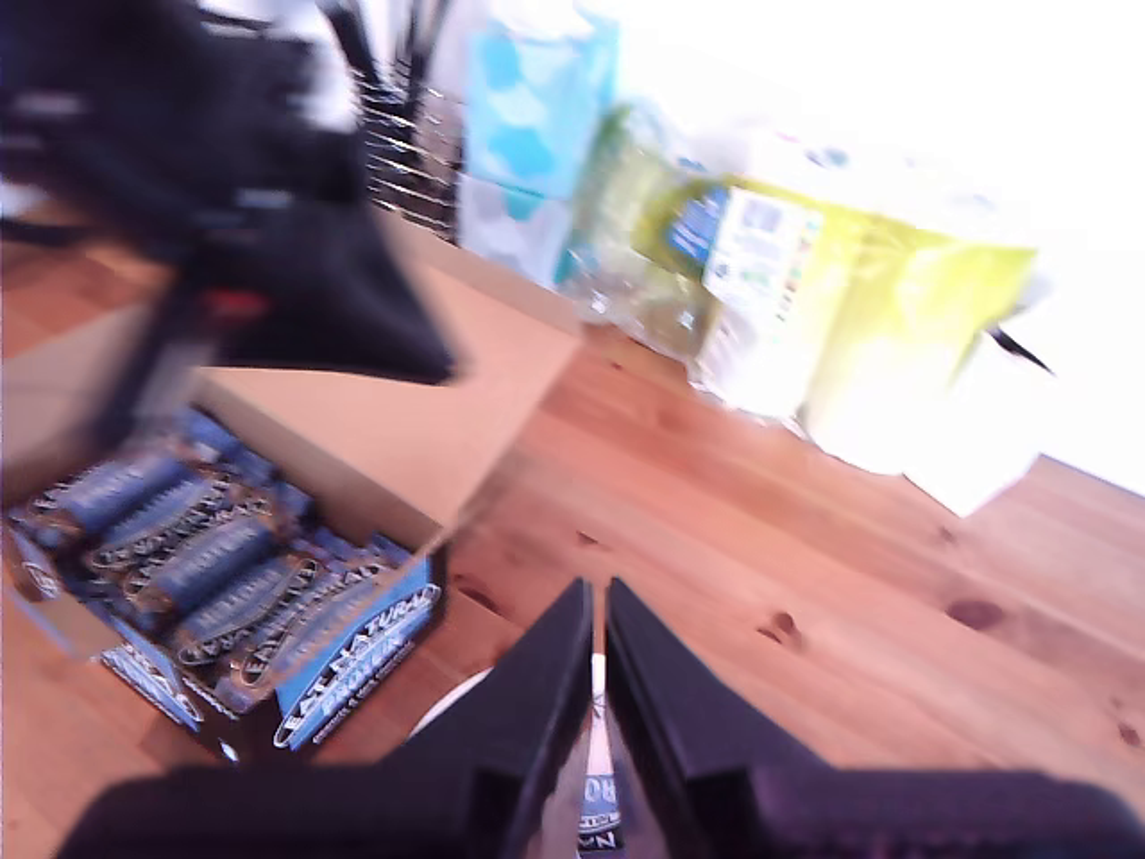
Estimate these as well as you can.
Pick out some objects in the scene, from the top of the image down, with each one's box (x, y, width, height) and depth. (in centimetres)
- blue tissue box: [465, 20, 154, 180]; 70.2 cm
- clear plastic bag: [560, 106, 476, 366]; 60.9 cm
- cardboard box: [2, 217, 578, 544]; 48.4 cm
- blue snack bar: [123, 483, 188, 149]; 47.1 cm
- blue snack bar: [313, 526, 48, 34]; 53.6 cm
- blue snack bar: [370, 532, 43, 35]; 49.2 cm
- blue snack bar: [168, 540, 158, 129]; 46.8 cm
- blue snack bar: [216, 553, 176, 159]; 42.9 cm

